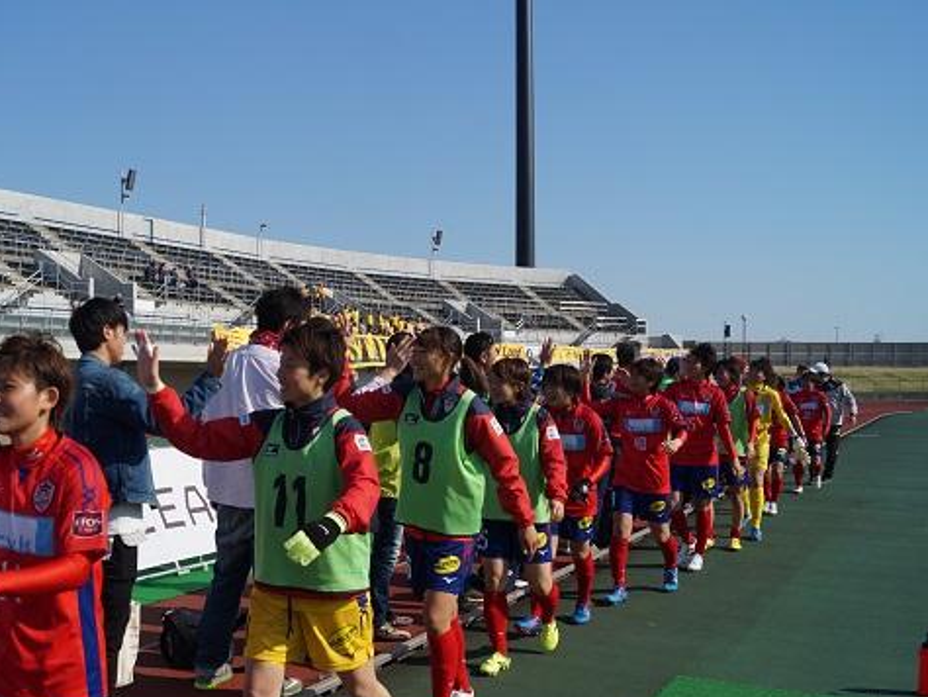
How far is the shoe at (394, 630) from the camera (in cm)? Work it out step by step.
Edges: (373, 632), (410, 632)
True span across the view ≈ 20.2 cm
Apparent span = 410 - 373 = 37 px
Focal length ≈ 940 px
Depth = focal length · true span / apparent span = 940 · 20.2 / 37 = 513.2 cm
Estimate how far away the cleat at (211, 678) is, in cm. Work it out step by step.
Edges: (193, 686), (233, 671)
True span across the view ≈ 19.8 cm
Apparent span = √((233 - 193)² + (686 - 671)²) = 43 px
Depth = focal length · true span / apparent span = 940 · 19.8 / 43 = 432.8 cm
